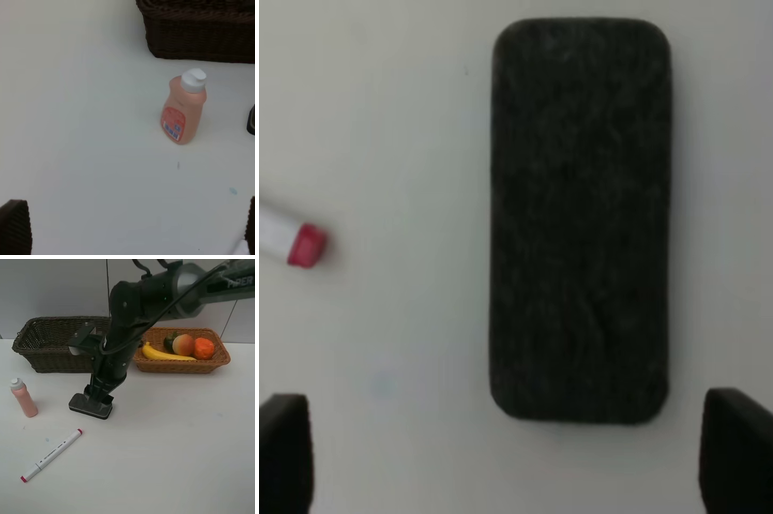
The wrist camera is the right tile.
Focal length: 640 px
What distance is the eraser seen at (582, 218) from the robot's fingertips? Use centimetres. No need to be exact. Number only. 8
